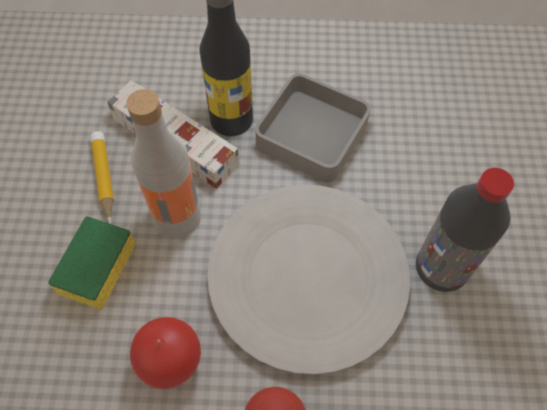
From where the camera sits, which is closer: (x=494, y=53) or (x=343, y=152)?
(x=343, y=152)

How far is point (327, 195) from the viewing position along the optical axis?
75.5cm

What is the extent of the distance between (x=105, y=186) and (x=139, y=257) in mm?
104

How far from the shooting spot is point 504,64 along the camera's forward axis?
2.877 feet

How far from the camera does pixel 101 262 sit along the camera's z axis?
27.03 inches

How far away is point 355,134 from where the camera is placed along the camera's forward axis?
0.772 metres

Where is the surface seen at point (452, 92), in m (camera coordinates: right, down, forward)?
(0.255, -0.160, 0.852)

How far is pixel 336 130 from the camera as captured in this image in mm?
816

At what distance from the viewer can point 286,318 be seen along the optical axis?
68.9 cm

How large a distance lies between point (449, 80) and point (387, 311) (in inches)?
14.55

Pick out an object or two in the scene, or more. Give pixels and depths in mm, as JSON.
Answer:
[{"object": "bottle", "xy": [162, 168], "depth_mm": 611}, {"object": "marker", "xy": [102, 173], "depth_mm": 766}, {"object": "plate", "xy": [308, 279], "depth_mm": 712}, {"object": "tray", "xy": [312, 127], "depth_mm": 819}]

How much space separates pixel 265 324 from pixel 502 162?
38.4 cm

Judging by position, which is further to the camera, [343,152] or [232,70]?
[343,152]

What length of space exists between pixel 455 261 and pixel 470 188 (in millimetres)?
93

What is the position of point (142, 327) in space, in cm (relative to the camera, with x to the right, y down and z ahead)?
(-13.8, 12.9, 63.1)

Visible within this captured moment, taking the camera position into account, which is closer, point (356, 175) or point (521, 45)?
point (356, 175)

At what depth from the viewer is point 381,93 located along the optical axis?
2.792 ft

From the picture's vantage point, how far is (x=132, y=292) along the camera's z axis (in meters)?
0.708
